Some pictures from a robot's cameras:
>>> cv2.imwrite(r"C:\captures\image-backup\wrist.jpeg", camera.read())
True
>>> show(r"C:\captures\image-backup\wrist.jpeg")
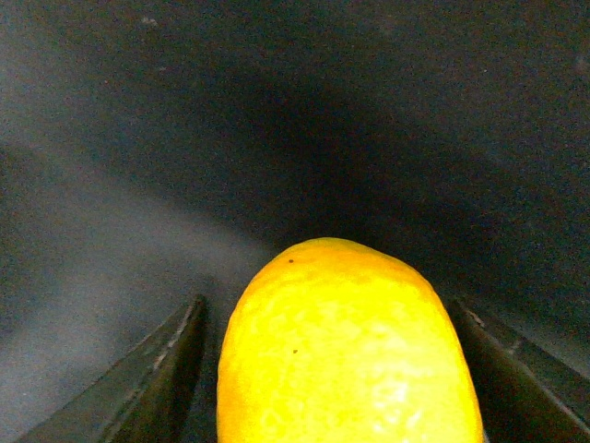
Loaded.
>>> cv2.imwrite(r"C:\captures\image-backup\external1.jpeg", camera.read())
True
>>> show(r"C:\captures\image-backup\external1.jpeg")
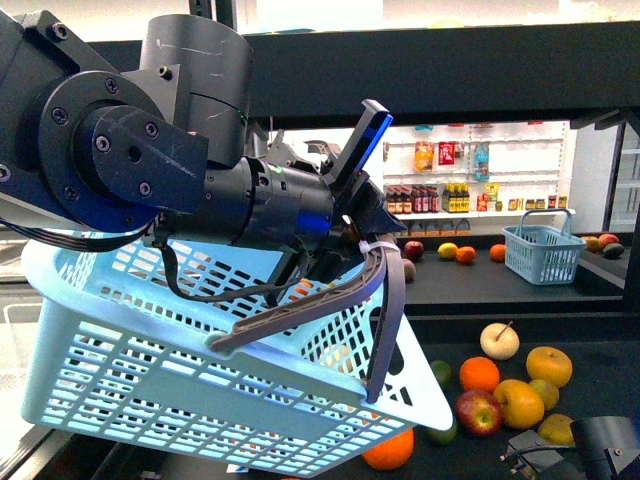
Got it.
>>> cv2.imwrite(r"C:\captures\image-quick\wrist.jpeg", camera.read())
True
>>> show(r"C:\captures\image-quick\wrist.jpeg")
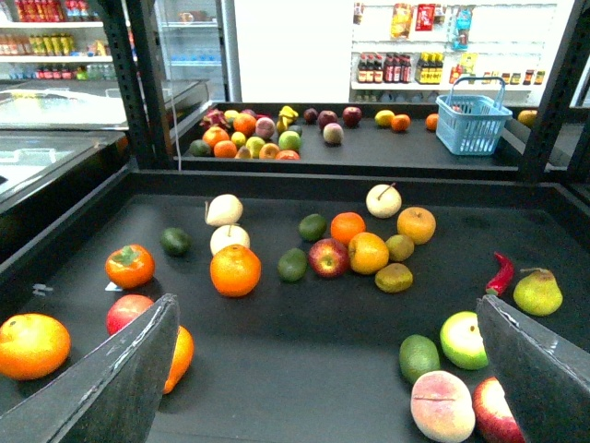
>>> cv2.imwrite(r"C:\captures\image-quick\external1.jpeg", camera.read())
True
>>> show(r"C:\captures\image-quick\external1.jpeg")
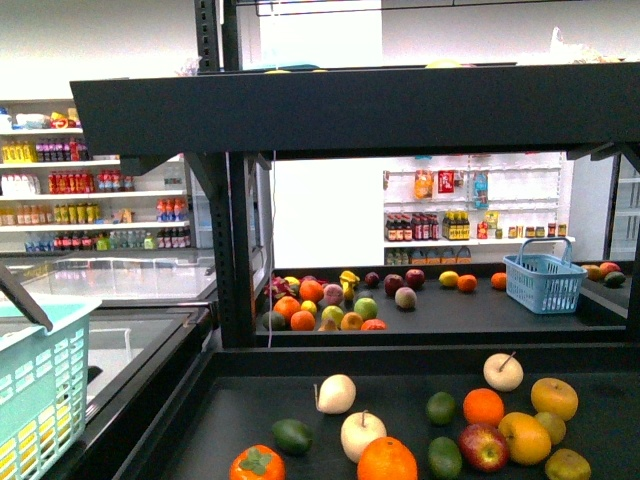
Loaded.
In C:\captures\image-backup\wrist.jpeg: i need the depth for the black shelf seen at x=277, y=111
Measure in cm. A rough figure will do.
~13 centimeters
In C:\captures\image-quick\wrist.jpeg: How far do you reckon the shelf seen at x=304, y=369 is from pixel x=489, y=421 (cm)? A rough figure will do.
~26 centimeters
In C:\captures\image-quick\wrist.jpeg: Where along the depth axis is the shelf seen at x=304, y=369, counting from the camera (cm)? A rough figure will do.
~57 centimeters
